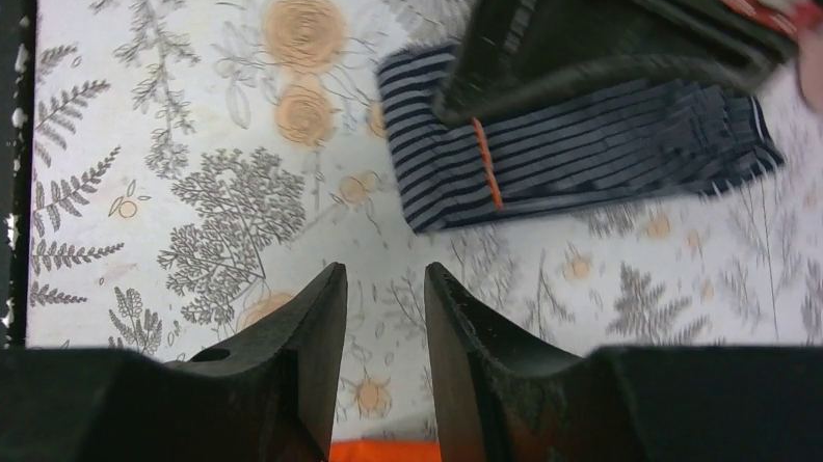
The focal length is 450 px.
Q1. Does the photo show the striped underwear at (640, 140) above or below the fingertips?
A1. above

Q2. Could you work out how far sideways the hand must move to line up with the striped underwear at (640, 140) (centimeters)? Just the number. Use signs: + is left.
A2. -14.0

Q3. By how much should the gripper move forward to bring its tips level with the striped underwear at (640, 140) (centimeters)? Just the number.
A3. 10.8

